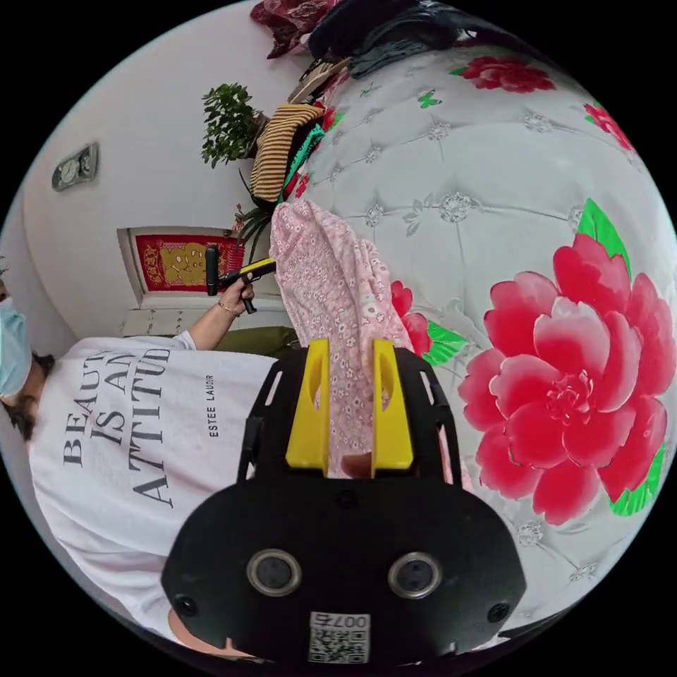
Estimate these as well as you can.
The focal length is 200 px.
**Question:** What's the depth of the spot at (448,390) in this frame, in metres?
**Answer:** Around 0.162 metres.

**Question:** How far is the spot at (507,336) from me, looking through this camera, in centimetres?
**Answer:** Around 11.8 centimetres.

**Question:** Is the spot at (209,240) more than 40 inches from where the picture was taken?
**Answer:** Yes.

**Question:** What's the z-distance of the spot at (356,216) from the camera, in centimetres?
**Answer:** Around 26.6 centimetres.

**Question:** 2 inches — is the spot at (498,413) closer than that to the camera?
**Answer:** No.

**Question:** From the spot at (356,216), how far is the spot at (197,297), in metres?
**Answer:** Around 2.399 metres.

